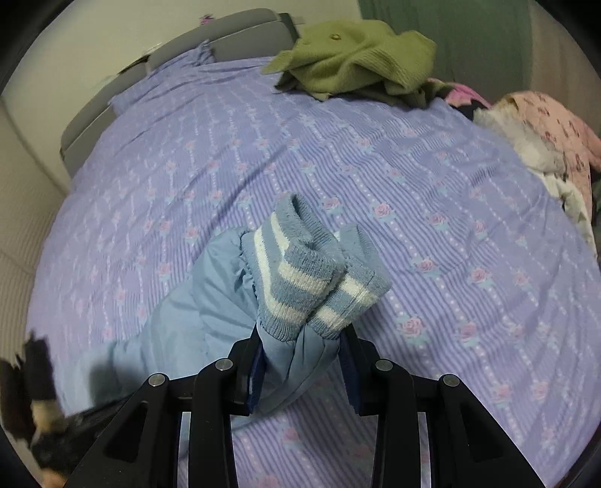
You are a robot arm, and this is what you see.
In this picture, how far from the camera is pixel (221, 287)? Give it in inches. Answer in a sentence. Answer: By my estimate, pixel (221, 287) is 5.8 inches from the camera.
In this picture, how far from the camera is pixel (343, 335)? Give it in inches. Answer in a sentence. Answer: By my estimate, pixel (343, 335) is 3.8 inches from the camera.
In this picture, how far from the camera is pixel (290, 416)? Give it in inches. Answer in a sentence. Answer: By my estimate, pixel (290, 416) is 7.1 inches from the camera.
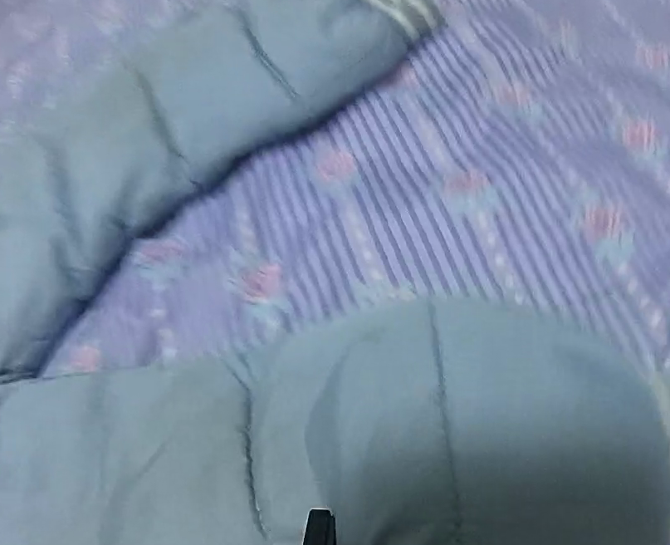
In this picture, how far from the camera is pixel (349, 82)? Give it in inches. Answer in a sentence. Answer: By my estimate, pixel (349, 82) is 10.8 inches from the camera.
In this picture, how far from the camera is pixel (359, 52)? Give it in inches. Answer in a sentence. Answer: By my estimate, pixel (359, 52) is 10.8 inches from the camera.
In this picture, how far from the camera is pixel (654, 156)? Give it in inches. Answer in a sentence. Answer: By my estimate, pixel (654, 156) is 8.7 inches from the camera.
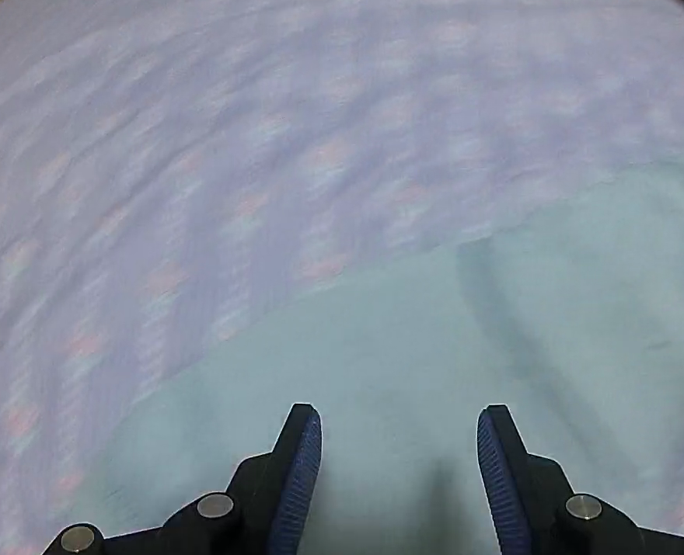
In this picture, how far from the camera is pixel (109, 119)? Give it in inches. Answer in a sentence. Answer: By my estimate, pixel (109, 119) is 14.7 inches from the camera.
In this picture, how far from the camera is pixel (629, 146)? Give it in inches. Answer in a sentence. Answer: By my estimate, pixel (629, 146) is 13.3 inches from the camera.
In this picture, how far from the camera is pixel (128, 244)? Give it in inches. Answer in a sentence. Answer: By my estimate, pixel (128, 244) is 11.8 inches from the camera.
